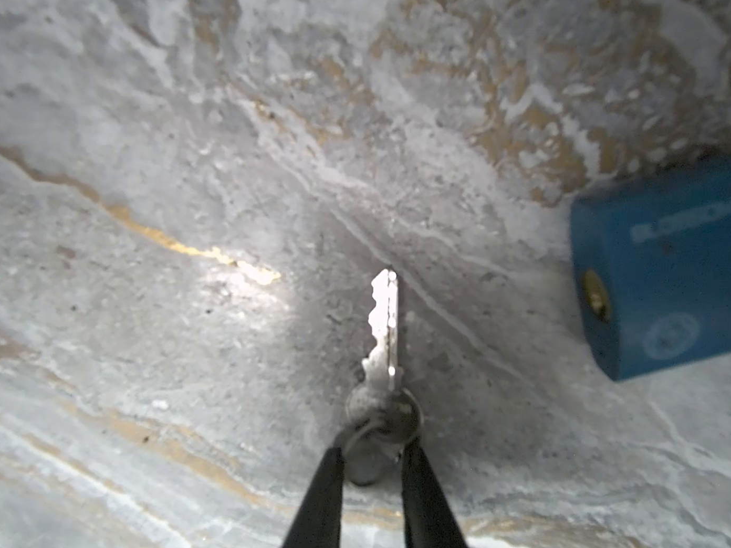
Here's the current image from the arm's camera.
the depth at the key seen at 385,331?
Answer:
3 inches
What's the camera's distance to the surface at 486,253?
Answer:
3 inches
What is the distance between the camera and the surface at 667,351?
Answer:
3 inches
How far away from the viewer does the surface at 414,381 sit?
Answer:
4 inches
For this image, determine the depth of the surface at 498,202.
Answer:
3 inches
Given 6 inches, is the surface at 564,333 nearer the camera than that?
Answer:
yes
